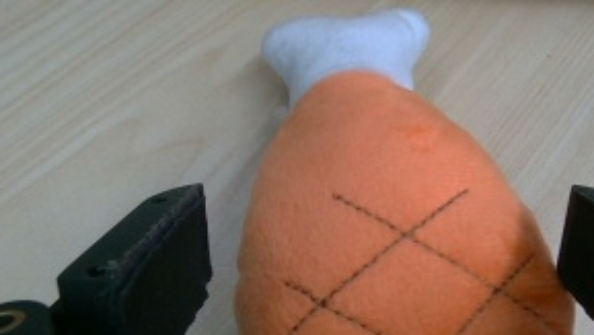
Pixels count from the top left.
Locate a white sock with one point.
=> I can't answer that: there isn't a white sock in the photo.
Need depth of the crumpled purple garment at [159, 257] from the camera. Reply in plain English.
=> I can't answer that: there isn't a crumpled purple garment in the photo.
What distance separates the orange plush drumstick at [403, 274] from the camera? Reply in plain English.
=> The orange plush drumstick at [403, 274] is at a depth of 8.7 centimetres.
